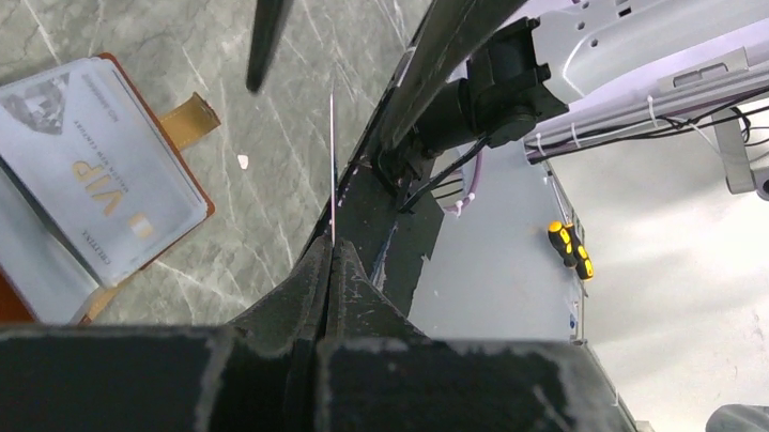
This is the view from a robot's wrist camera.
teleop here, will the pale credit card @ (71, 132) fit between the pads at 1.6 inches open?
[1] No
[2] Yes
1
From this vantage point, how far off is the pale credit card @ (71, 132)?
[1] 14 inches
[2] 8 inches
2
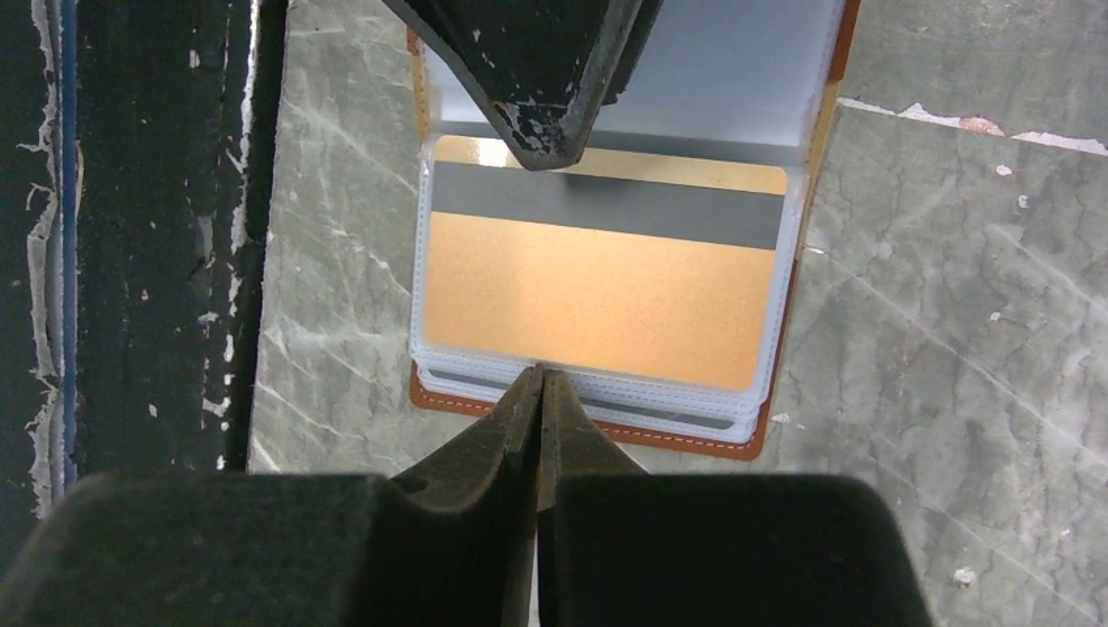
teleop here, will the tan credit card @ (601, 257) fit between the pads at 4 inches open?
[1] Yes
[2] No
1
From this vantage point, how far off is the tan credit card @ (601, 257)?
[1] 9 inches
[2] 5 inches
2
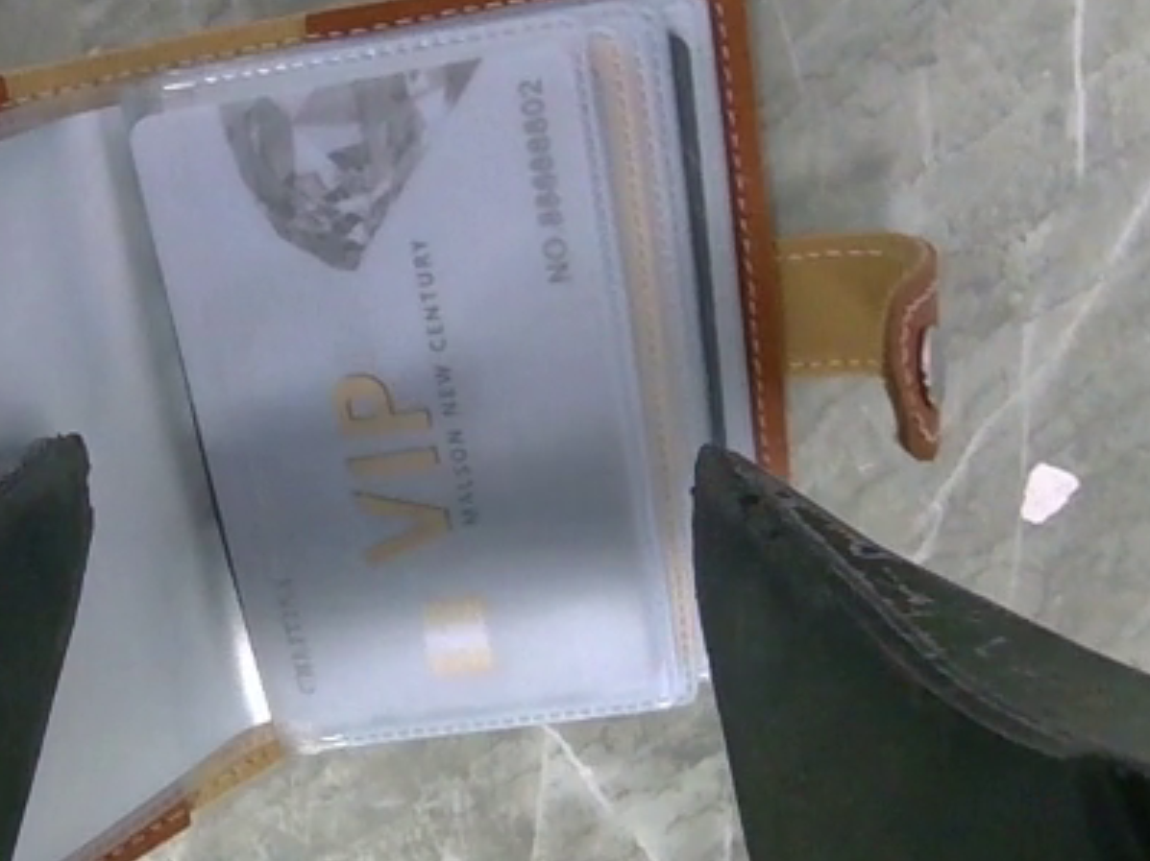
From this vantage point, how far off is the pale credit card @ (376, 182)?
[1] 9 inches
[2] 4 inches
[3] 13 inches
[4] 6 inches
4
